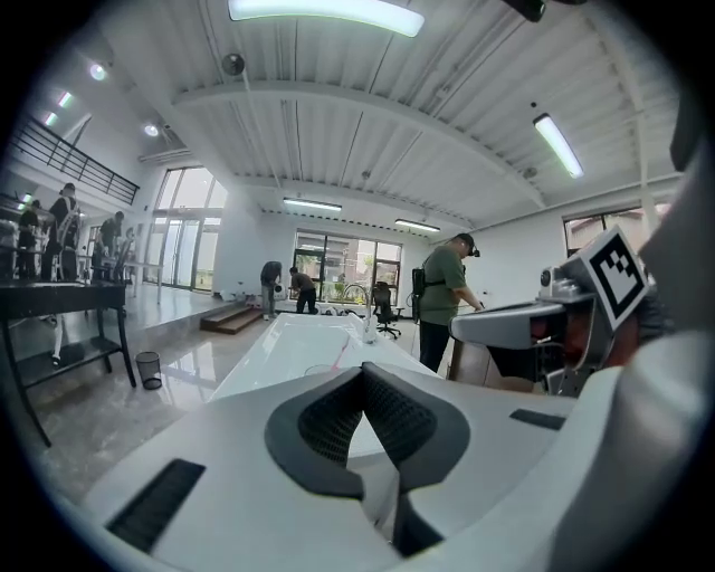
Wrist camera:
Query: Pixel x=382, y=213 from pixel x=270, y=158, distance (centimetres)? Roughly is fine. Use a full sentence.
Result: Measured in 3D, the distance from pixel x=382, y=213 to pixel x=270, y=158 is 268 centimetres.
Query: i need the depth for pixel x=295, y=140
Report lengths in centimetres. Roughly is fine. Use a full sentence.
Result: From the lens, pixel x=295, y=140 is about 170 centimetres away.
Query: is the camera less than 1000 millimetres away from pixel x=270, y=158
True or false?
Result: False
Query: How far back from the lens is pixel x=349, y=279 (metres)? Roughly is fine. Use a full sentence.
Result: Pixel x=349, y=279 is at a depth of 4.81 metres.
